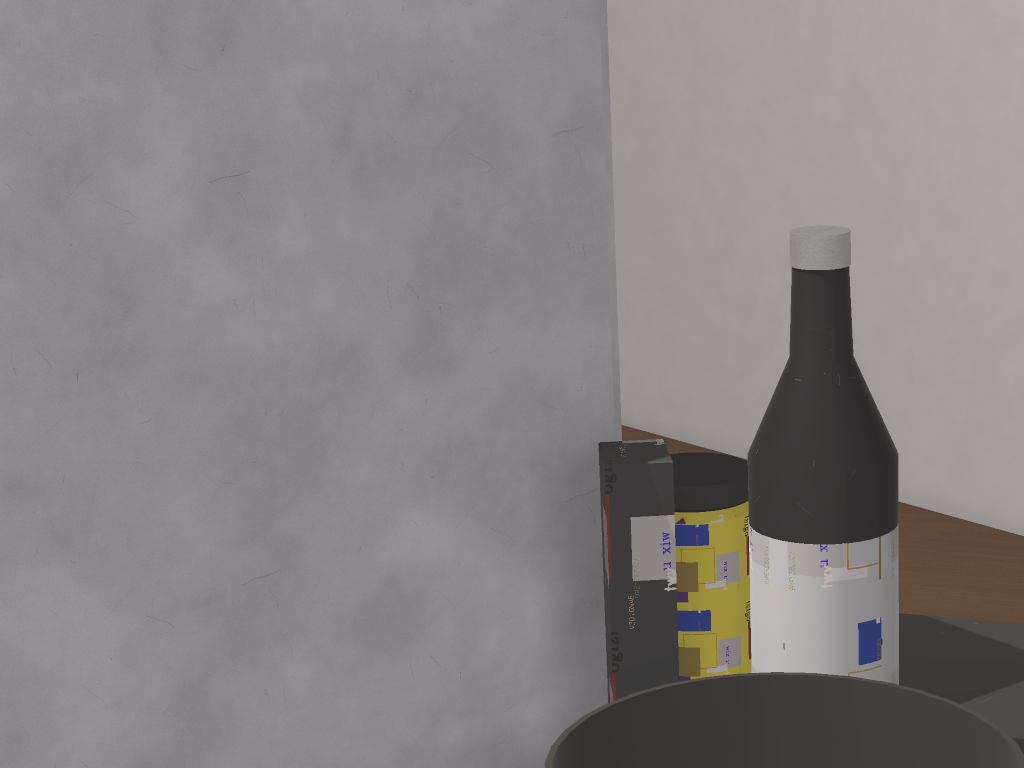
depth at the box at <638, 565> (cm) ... 109.4
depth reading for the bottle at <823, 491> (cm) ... 102.6
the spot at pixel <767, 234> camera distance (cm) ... 442.4
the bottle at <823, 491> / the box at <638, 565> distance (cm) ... 11.8
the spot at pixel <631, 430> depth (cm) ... 488.7
